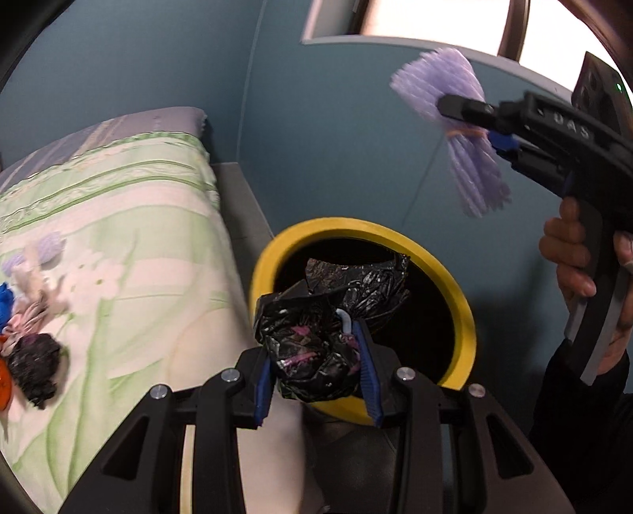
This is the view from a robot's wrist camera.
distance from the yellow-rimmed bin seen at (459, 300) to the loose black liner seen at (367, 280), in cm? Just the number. 21.6
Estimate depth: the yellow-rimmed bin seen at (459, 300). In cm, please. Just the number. 28.3
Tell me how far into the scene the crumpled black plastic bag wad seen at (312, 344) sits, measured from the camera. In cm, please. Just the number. 10.2
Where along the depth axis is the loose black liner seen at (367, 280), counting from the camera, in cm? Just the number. 14.1
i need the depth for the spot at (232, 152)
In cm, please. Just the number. 155.2
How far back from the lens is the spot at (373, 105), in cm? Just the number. 43.2
